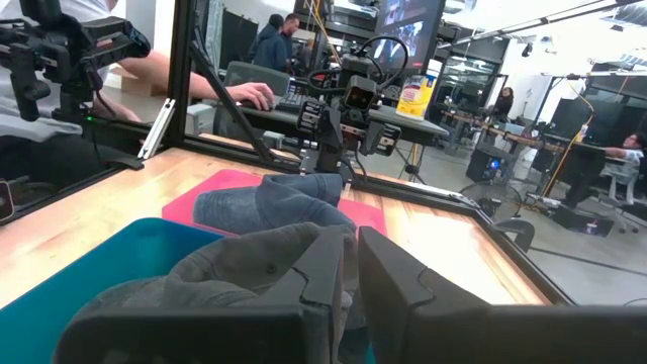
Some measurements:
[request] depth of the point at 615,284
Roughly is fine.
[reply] ~101 in
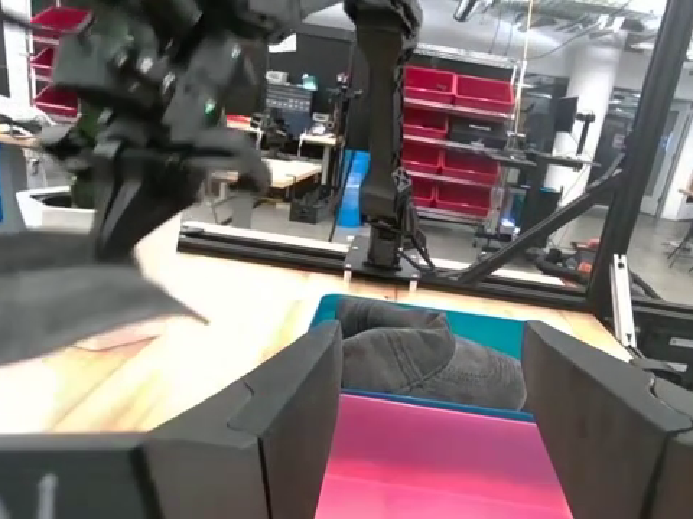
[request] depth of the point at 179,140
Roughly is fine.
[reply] ~13 in
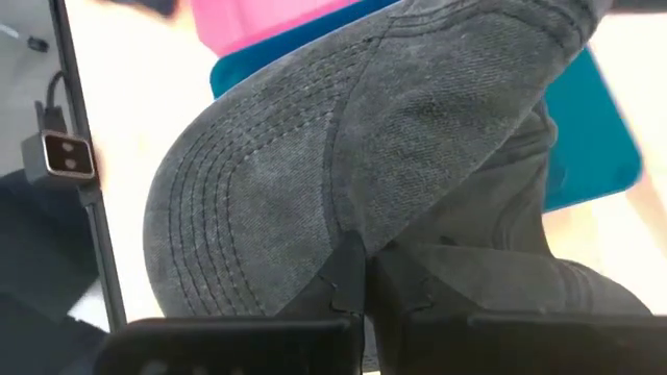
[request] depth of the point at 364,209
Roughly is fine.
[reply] ~4 in
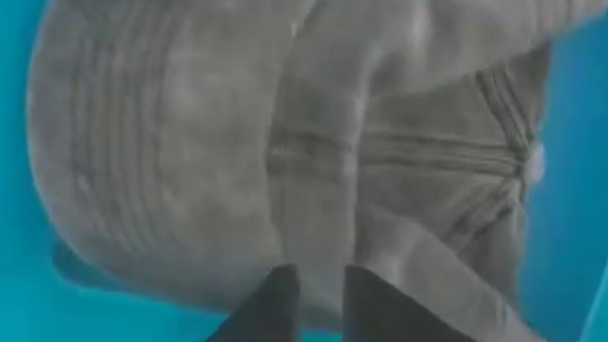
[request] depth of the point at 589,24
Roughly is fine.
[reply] ~8 in
